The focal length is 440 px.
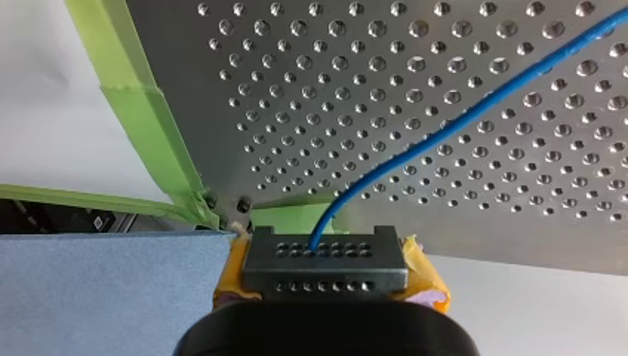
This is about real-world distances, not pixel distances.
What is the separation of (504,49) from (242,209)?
0.232 meters

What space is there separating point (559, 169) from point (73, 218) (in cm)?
85.0

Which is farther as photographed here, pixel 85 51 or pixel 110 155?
pixel 110 155

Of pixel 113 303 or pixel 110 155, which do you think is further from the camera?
pixel 113 303

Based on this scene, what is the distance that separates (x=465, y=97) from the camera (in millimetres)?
244

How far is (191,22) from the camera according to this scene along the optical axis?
0.802ft

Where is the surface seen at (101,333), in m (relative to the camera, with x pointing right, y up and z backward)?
(-0.244, -0.162, -0.509)

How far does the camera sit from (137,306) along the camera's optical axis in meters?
0.477

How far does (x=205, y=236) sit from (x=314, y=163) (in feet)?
0.502

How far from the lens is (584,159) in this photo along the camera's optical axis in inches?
10.30

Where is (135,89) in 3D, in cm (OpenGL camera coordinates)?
(-11.8, 6.6, -29.3)

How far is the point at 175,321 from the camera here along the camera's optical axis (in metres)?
0.496

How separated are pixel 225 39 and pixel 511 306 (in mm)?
344

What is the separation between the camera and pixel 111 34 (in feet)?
0.861

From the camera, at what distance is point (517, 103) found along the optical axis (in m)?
0.240

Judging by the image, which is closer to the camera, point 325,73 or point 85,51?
point 325,73

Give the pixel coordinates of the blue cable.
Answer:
[445,126]

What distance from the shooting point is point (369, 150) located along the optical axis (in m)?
0.290
